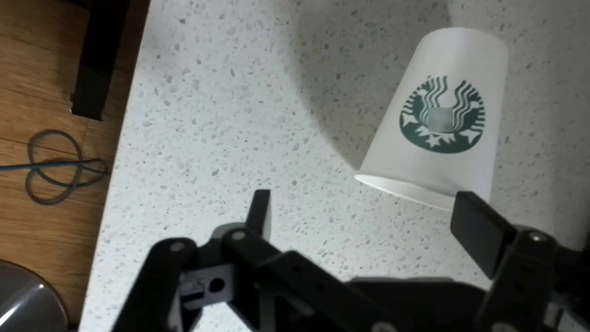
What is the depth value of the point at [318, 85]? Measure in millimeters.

Around 217 millimeters.

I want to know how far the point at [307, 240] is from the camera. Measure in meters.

Depth: 0.231 meters.

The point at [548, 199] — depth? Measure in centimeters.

Approximately 27.6 centimeters.

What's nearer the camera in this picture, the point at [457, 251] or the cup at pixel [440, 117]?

That would be the cup at pixel [440, 117].

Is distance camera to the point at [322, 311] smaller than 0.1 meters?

Yes

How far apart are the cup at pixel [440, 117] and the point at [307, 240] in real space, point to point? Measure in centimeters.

Around 11.7 centimeters.

